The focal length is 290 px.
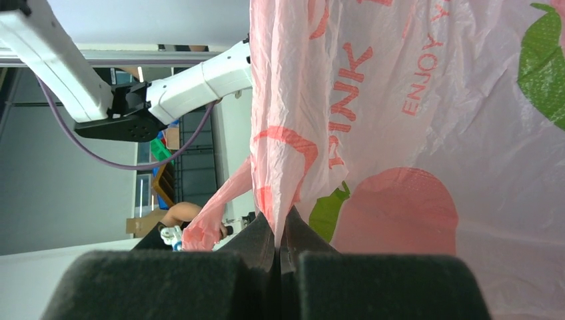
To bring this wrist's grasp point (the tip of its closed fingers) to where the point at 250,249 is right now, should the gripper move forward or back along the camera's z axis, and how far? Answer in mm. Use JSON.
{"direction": "back", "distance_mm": 70}

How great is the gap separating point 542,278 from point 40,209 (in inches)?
119.56

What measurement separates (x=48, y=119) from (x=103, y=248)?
4.528 feet

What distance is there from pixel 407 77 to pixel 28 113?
11.373 ft

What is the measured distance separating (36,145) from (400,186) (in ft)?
10.65

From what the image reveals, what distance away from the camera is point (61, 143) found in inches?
101.49

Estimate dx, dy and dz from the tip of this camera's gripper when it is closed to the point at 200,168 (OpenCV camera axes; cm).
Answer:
(-68.7, 2.6, 227.4)

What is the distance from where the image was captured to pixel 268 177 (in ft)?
0.35

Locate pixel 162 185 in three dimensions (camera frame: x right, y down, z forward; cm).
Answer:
(-91.9, 16.7, 219.2)

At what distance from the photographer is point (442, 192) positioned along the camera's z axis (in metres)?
0.23

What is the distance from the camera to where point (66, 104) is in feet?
1.38

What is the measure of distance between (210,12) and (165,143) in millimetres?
1885

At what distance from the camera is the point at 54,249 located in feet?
7.25

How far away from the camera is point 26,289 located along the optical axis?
2.02 meters

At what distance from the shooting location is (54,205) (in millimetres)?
2357

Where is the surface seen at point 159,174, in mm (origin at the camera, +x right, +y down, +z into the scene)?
(-946, 87, 2207)

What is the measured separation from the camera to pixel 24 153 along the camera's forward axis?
8.151 feet

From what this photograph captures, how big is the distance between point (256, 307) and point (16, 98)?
144.88 inches

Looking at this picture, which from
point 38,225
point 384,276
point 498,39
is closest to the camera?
point 384,276

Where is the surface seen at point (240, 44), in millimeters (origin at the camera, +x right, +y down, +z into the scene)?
(-67, -188, 456)

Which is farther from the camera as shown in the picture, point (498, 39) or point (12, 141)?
point (12, 141)

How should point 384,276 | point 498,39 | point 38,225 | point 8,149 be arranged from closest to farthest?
point 384,276, point 498,39, point 38,225, point 8,149

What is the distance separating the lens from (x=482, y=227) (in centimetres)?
22.5

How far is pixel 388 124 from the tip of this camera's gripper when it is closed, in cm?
12.3

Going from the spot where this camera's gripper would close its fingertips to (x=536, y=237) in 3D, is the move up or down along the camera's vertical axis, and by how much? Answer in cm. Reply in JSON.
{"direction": "down", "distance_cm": 3.7}

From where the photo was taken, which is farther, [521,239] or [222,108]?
[222,108]

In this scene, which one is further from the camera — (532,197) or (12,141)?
(12,141)
